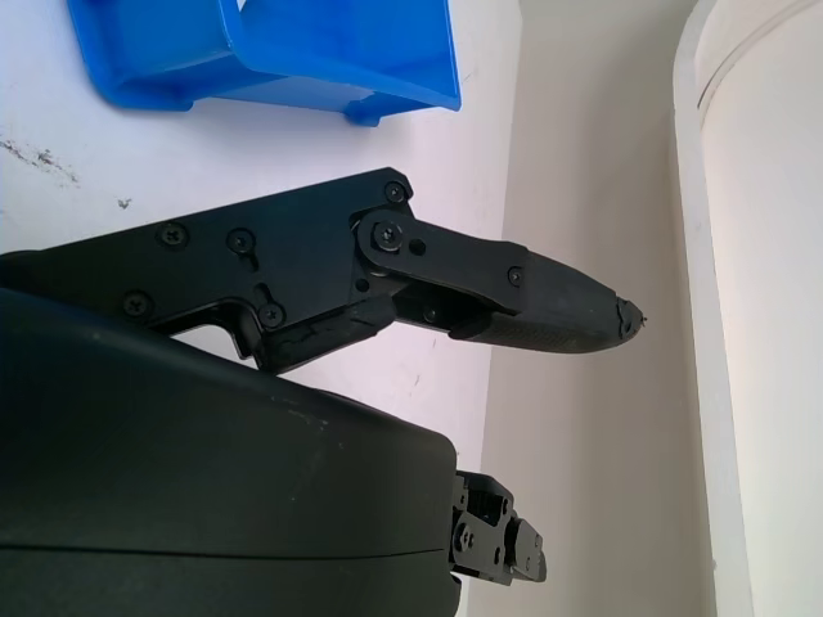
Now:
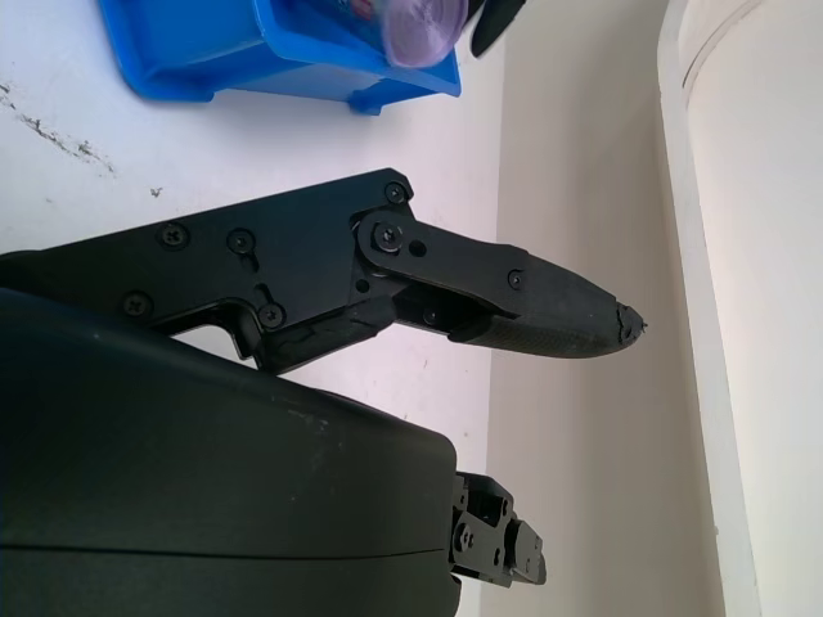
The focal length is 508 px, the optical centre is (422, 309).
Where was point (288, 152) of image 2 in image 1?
[274, 163]
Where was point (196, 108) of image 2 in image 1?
[173, 117]
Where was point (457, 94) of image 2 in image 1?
[456, 108]
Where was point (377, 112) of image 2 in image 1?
[375, 123]
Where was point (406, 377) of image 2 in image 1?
[394, 395]
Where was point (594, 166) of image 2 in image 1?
[605, 182]
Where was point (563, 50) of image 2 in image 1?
[578, 64]
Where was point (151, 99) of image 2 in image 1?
[123, 107]
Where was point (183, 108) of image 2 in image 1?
[159, 117]
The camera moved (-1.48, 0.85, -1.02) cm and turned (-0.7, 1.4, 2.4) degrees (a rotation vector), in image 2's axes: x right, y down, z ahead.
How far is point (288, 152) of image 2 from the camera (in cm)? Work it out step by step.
In image 1: (274, 163)
Lens distortion: small
Corrected for the turn = (274, 163) rotated by (0.7, -1.4, -2.4) degrees = (254, 162)
Parallax in x = 254 - 288 = -34 px
Pixels from centre = 254 - 422 = -168 px
Depth = (focal length * move right - pixels from centre * move ahead) / parallax = (508 * (-1.48) - (-168) * (-1.02)) / (-34) = (-751.84 - 171.36) / (-34) = -923.2 / (-34) = 27.2 cm
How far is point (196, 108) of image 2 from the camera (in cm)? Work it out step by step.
In image 1: (173, 117)
Lens distortion: small
Corrected for the turn = (173, 117) rotated by (0.7, -1.4, -2.4) degrees = (148, 118)
Parallax in x = 148 - 196 = -48 px
Pixels from centre = 148 - 422 = -274 px
Depth = (focal length * move right - pixels from centre * move ahead) / parallax = (508 * (-1.48) - (-274) * (-1.02)) / (-48) = (-751.84 - 279.48) / (-48) = -1031.32 / (-48) = 21.5 cm
